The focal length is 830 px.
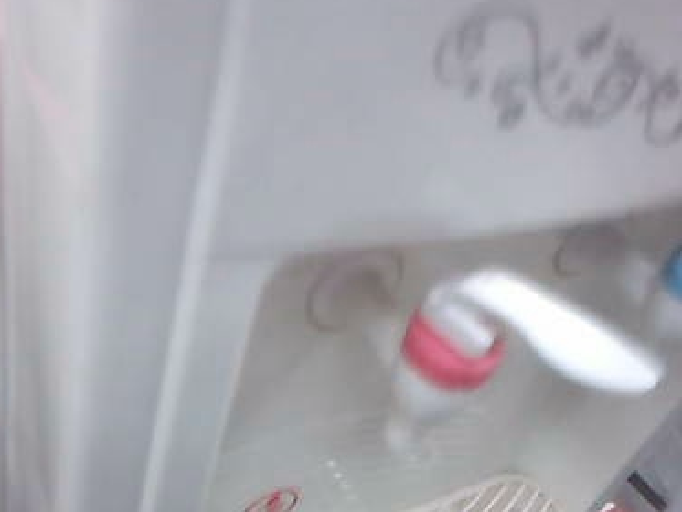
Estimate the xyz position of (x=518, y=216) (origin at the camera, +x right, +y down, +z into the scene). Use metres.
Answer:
(0.042, -0.009, 0.200)

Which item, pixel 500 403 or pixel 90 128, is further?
pixel 500 403

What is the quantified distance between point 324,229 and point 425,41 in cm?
4.3

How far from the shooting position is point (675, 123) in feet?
0.679

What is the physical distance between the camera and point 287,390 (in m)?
0.276

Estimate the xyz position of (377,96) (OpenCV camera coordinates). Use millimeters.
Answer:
(7, -30, 155)

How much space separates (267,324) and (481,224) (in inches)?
3.11

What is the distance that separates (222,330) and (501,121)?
74 mm

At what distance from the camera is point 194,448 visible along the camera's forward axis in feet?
0.662

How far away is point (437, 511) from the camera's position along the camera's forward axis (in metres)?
0.413

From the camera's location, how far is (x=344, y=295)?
0.256 metres

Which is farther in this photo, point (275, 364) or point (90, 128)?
point (275, 364)

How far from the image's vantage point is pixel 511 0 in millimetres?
156

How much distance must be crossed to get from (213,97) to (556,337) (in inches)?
4.07

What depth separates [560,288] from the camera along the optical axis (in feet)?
1.061

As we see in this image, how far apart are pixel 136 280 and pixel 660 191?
0.141 m

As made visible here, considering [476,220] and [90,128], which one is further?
[476,220]

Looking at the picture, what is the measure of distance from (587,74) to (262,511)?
219mm

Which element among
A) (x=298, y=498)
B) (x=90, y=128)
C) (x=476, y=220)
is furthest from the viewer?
(x=298, y=498)

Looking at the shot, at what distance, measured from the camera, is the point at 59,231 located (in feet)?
0.524

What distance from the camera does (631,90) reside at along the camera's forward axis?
0.192 metres

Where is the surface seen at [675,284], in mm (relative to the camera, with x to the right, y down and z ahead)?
(106, 9, 273)

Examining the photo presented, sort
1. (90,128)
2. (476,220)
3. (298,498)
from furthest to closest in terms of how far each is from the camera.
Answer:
(298,498) > (476,220) > (90,128)
